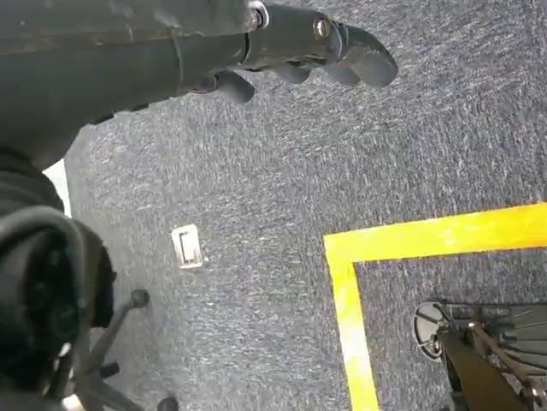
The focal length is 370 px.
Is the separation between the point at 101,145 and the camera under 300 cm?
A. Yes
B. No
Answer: A
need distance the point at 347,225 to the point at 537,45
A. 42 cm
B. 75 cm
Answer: A
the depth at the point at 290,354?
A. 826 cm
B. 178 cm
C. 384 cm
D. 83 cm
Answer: D
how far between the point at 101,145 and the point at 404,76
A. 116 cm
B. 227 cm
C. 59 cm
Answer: A
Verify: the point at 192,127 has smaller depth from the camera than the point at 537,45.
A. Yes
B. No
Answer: B
